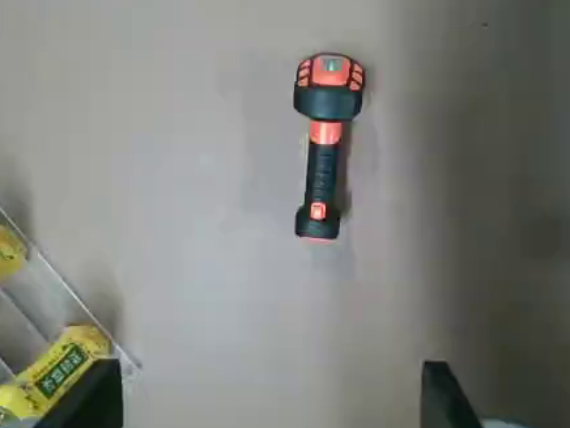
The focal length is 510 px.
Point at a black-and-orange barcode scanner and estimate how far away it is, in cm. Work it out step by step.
Pixel: (330, 79)
Endpoints: (312, 237), (332, 54)
Apparent size = √((332 − 312)² + (237 − 54)²) = 184 px
Physical size ≈ 19.1 cm
Depth = focal length × physical size / apparent size = 510 × 19.1 / 184 = 52.9 cm
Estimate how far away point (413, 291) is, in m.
0.61
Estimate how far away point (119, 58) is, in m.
0.58
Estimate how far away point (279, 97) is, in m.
0.58
